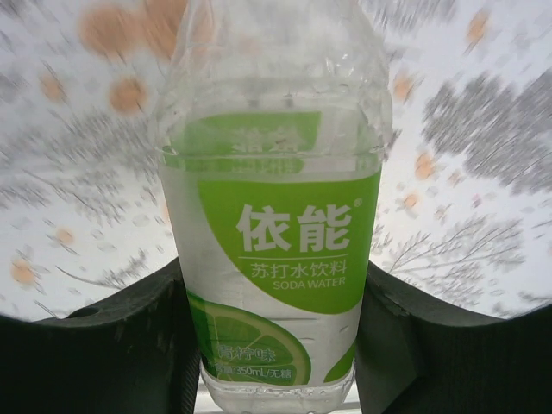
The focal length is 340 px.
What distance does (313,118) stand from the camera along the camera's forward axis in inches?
2.80

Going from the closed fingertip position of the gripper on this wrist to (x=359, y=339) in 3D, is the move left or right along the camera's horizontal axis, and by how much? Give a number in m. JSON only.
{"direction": "right", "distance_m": 0.026}

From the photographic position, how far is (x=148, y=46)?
21.0cm

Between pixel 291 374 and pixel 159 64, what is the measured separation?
0.645 ft

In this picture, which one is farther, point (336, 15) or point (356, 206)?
point (336, 15)

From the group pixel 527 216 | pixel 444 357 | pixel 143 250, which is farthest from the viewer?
pixel 527 216

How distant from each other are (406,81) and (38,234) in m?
0.276

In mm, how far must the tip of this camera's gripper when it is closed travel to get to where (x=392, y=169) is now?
137

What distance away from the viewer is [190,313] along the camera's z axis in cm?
10.4

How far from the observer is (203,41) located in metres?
0.213

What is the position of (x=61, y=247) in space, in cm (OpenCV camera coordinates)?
(-14.9, 2.9, 23.7)

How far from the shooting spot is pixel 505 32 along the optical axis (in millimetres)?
228

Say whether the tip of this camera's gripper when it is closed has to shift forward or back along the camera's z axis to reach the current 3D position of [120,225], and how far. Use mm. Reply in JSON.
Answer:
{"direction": "forward", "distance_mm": 88}

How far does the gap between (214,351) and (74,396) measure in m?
0.050

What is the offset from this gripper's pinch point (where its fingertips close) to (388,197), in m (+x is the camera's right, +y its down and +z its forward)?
(0.085, -0.027, 0.101)

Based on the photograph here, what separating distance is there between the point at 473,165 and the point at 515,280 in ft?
0.364

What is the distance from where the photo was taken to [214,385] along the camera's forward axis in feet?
0.359

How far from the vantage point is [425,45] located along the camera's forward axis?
0.225 meters

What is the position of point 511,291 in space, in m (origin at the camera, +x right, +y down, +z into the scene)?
(0.201, 0.070, 0.281)

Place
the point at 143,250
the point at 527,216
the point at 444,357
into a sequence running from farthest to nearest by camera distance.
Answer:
the point at 527,216 → the point at 143,250 → the point at 444,357

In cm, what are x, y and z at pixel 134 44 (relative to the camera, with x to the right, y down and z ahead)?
(-8.7, -10.2, 20.9)

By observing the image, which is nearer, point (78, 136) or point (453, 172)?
point (78, 136)

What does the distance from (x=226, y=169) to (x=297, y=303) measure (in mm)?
40

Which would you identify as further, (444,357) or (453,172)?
(453,172)

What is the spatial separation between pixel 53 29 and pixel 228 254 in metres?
0.210

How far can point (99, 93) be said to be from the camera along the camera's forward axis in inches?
8.44

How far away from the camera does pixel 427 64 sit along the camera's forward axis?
0.229 meters
